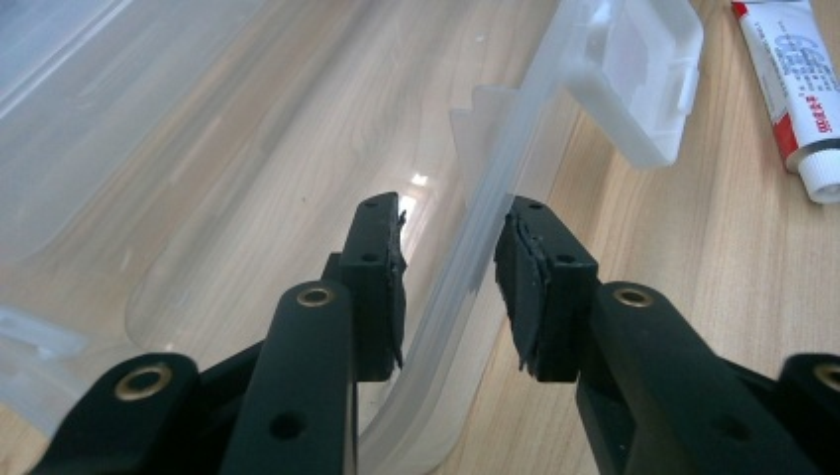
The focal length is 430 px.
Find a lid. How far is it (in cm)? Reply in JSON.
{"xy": [821, 183], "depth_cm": 15.9}
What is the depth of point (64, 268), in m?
0.234
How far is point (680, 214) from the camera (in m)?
0.180
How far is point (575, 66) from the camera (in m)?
0.112
